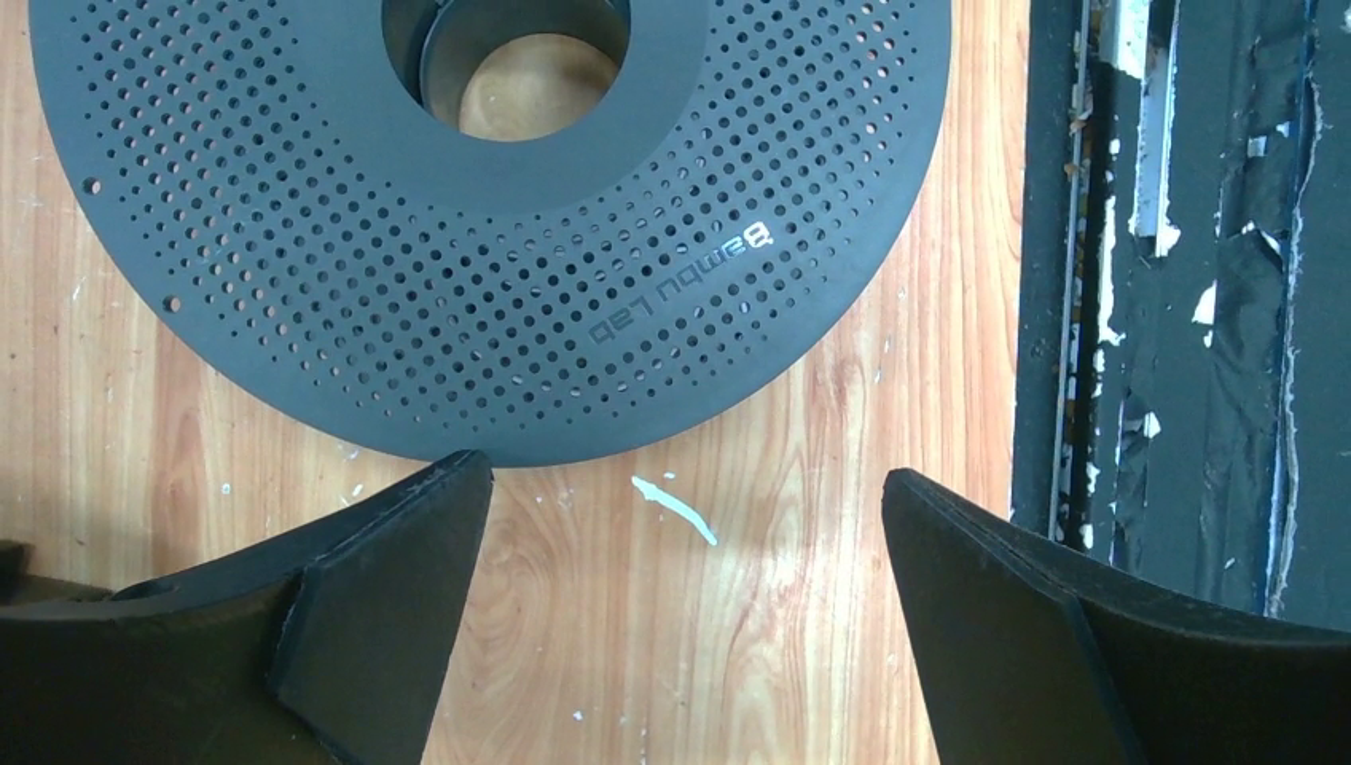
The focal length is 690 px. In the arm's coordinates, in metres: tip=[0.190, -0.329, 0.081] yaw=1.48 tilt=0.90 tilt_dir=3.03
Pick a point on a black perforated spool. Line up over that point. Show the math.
Black perforated spool: at (523, 302)
Going straight down, the gripper lands at: (681, 453)
Gap right in the image ≈ -0.035 m
Gap up in the image ≈ 0.036 m
Image right, in the arm's axes = (cos(yaw), sin(yaw)) = (cos(1.48), sin(1.48)) = (0.091, 0.996)
Image up, in the arm's axes = (-sin(yaw), cos(yaw)) = (-0.996, 0.091)
Move = gap right × image right + gap up × image up = -0.035 × (0.091, 0.996) + 0.036 × (-0.996, 0.091) = (-0.039, -0.032) m
Goal = tip + move = (0.190, -0.329) + (-0.039, -0.032) = (0.151, -0.361) m
Length of the move = √((-0.039)² + (-0.032)²) = 0.050 m
Lined up before the move (within 0.02 m)? 0.050 ≥ 0.02, so no
